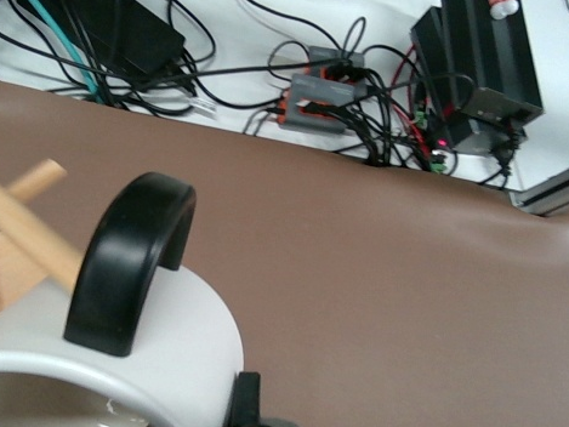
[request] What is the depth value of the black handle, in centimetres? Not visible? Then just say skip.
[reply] about 9.8 centimetres
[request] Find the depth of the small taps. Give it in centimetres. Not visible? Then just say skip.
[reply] skip
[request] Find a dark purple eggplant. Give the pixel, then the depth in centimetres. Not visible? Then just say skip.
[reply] skip
